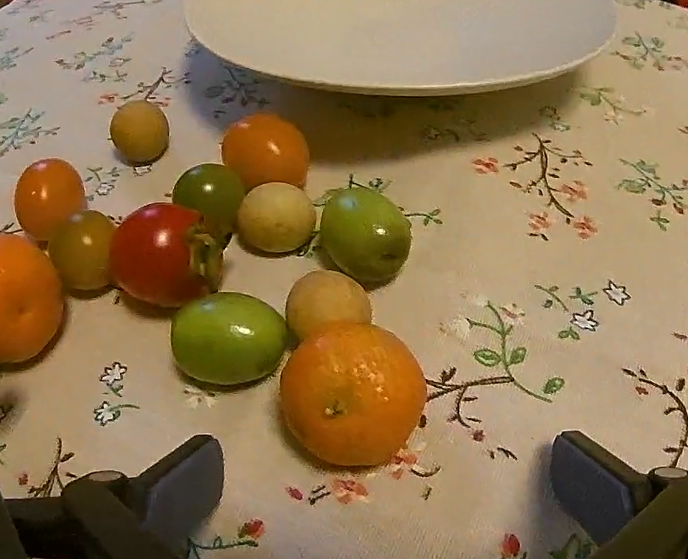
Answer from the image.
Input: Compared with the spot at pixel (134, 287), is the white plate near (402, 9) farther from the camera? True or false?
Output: true
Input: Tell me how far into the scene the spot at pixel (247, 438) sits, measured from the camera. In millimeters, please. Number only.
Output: 165
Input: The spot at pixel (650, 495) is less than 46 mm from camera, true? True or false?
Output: false
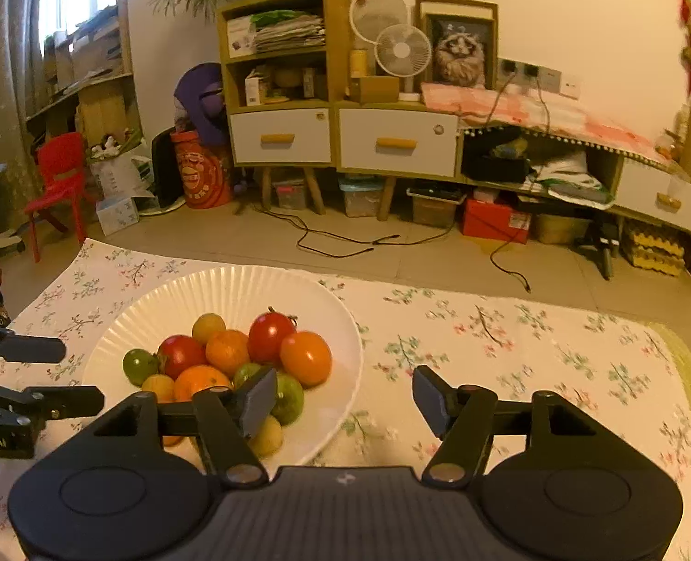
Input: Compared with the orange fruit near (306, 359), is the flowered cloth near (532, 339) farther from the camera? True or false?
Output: true
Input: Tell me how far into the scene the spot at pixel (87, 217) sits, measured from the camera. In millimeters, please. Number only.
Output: 1337
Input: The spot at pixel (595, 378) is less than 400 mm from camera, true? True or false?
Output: true
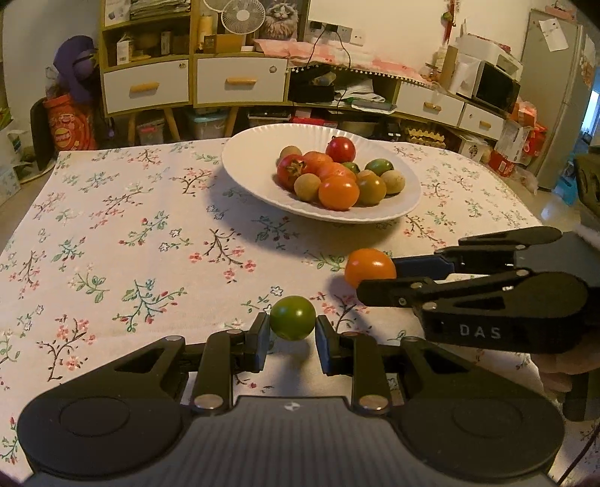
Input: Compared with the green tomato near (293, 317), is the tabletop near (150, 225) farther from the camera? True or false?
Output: true
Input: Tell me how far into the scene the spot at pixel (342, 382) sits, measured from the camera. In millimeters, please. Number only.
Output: 161
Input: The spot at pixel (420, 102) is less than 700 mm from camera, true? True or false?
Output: false
